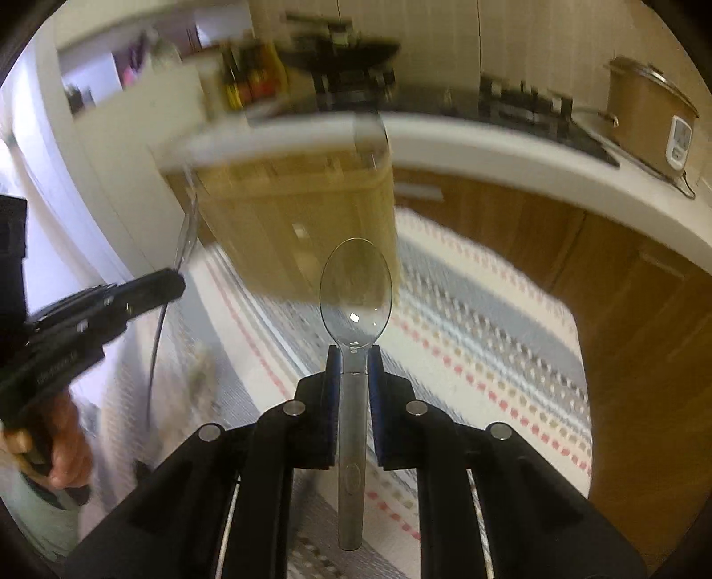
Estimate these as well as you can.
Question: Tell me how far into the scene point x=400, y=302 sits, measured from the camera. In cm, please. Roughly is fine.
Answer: Its depth is about 28cm.

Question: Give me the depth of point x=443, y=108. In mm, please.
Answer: It's 386mm away.

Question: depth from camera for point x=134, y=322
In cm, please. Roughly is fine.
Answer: 33cm or so.

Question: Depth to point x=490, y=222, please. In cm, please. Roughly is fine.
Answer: Estimated at 38cm.

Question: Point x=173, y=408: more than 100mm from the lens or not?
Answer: Yes.

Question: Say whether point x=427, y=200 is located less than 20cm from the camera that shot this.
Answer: No.

